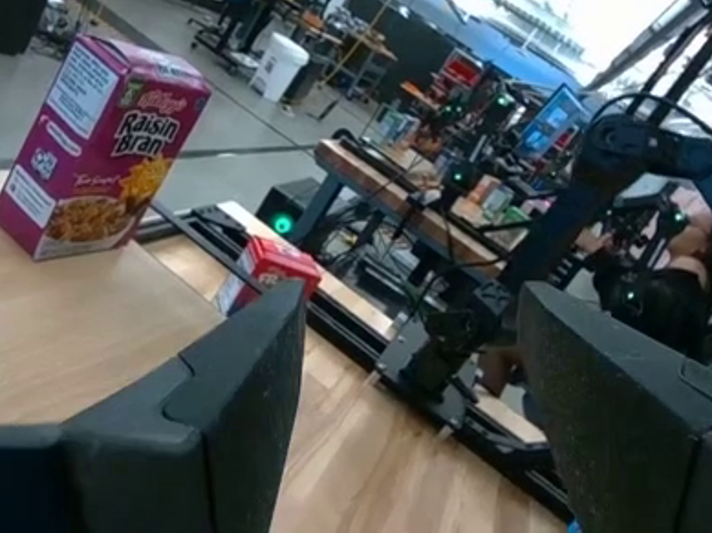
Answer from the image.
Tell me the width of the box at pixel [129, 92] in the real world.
~8 cm
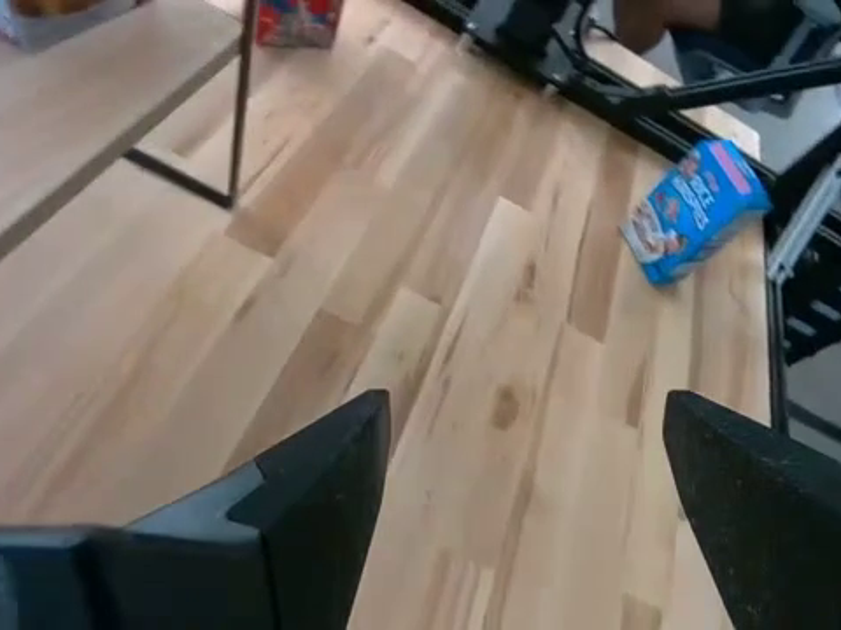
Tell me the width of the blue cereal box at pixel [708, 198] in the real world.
~8 cm
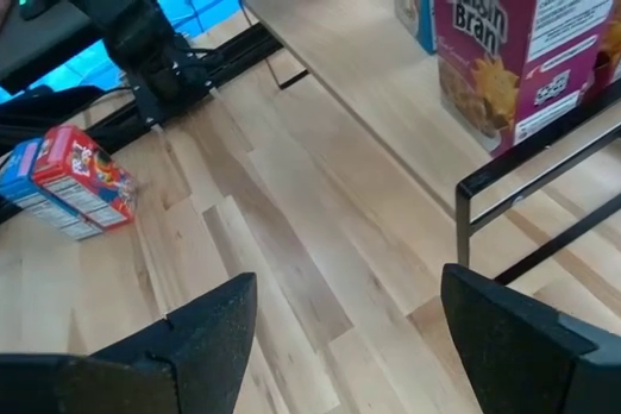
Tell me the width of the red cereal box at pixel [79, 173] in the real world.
~8 cm
